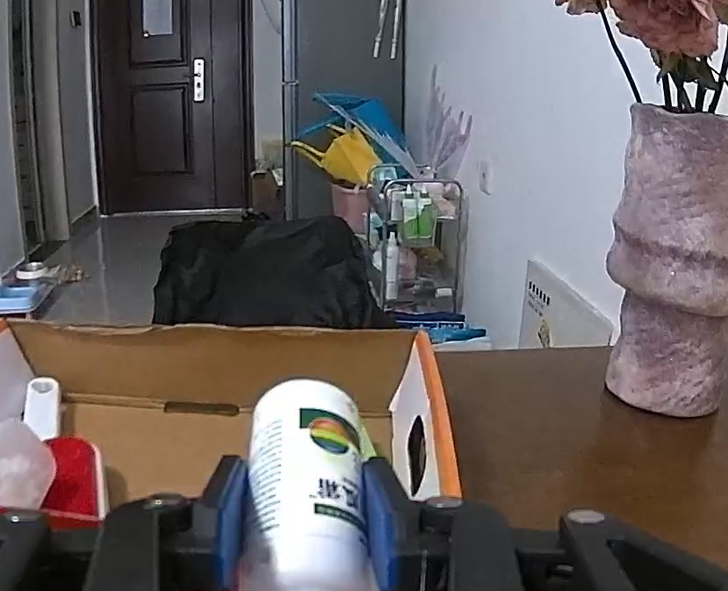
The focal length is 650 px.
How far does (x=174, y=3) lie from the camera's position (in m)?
4.28

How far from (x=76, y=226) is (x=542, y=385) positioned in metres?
4.30

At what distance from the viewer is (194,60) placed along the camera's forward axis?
443.2cm

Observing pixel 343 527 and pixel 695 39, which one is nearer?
pixel 343 527

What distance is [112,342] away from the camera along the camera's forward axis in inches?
18.72

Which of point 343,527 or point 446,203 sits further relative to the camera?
point 446,203

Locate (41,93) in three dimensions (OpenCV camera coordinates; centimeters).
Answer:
(-199.2, -129.2, 361.0)

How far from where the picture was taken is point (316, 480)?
129 millimetres

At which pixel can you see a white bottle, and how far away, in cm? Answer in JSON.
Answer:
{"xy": [307, 476], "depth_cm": 13.0}

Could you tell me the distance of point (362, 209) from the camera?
8.433 feet

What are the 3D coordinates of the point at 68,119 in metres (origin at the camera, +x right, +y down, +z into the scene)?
(-1.936, -1.184, 3.912)

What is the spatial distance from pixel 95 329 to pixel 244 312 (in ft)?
3.53

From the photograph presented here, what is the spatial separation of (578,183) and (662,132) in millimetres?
884

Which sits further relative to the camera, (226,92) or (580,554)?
(226,92)

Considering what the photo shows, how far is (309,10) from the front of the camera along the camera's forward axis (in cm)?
282.1

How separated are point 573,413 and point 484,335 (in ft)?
4.47

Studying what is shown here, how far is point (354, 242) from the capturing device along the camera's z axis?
1591 millimetres

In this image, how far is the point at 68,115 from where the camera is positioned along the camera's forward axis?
154.29 inches
